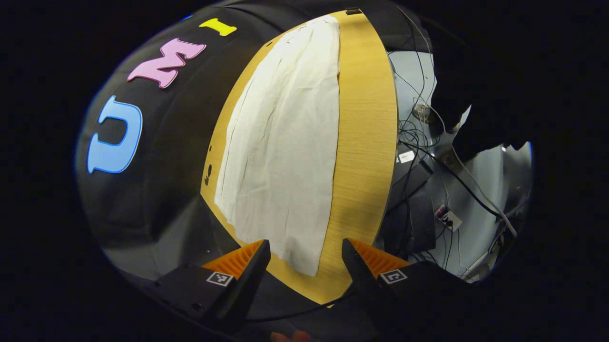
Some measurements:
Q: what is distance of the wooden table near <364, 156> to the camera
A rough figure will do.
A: 0.15 meters
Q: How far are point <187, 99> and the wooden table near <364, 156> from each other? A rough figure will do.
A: 0.73 meters
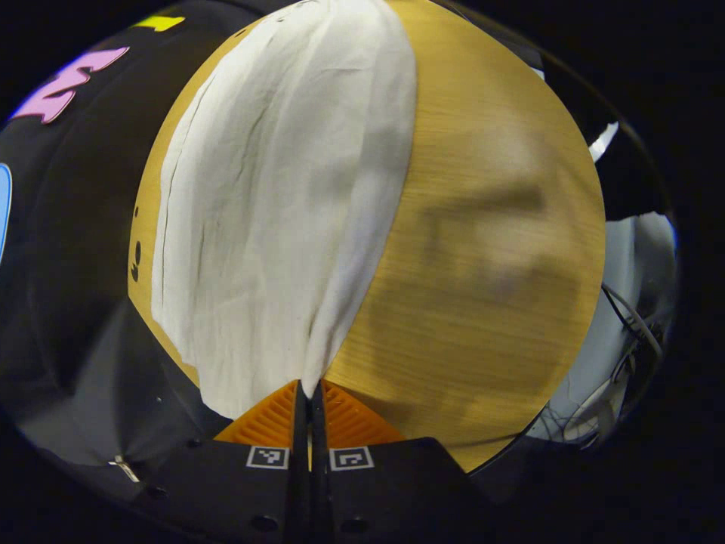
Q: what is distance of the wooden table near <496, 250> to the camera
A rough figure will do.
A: 0.09 meters
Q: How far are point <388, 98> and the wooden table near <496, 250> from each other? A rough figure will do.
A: 0.11 meters
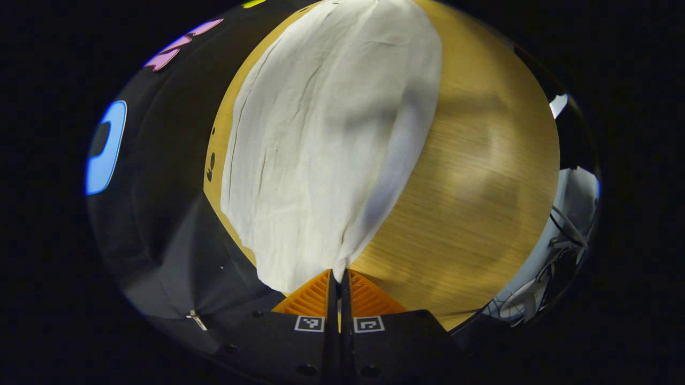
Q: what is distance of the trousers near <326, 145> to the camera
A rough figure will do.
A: 0.14 meters
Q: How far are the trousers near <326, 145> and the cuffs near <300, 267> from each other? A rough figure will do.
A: 0.14 meters
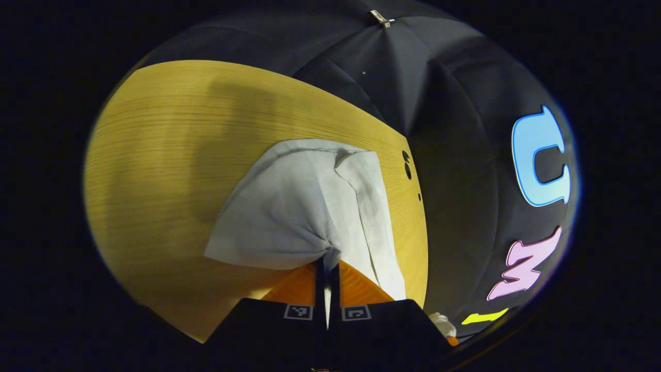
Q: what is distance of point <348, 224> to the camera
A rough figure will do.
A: 0.16 meters
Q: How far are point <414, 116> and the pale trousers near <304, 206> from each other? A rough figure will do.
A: 0.46 meters
